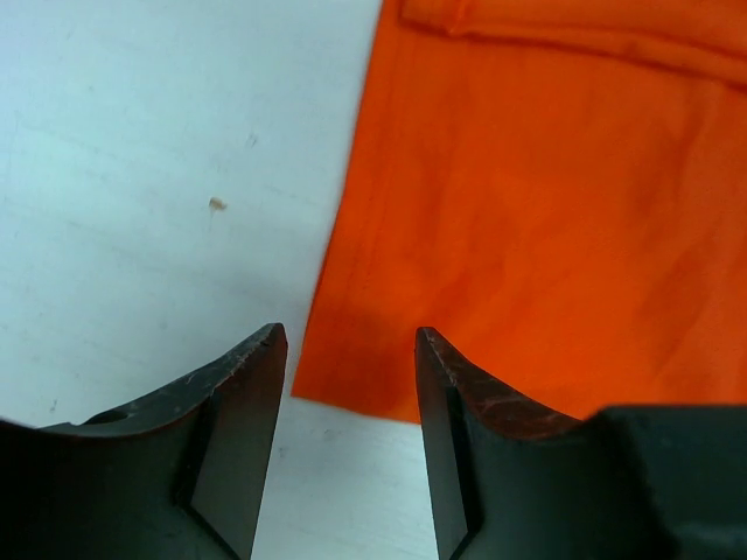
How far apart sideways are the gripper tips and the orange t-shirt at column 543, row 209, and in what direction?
Right 8 cm
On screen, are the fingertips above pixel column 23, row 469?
Yes
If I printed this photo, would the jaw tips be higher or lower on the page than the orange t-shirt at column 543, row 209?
Lower
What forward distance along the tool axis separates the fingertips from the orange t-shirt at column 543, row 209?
6 cm
